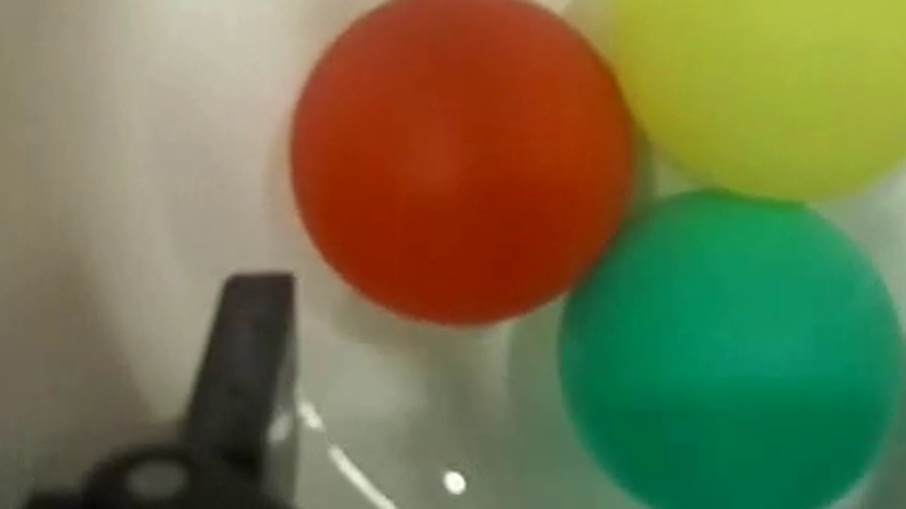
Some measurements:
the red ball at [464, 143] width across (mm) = 38
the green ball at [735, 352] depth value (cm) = 17
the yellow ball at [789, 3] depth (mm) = 165
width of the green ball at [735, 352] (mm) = 38
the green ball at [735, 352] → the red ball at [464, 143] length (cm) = 4
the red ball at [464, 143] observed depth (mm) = 168
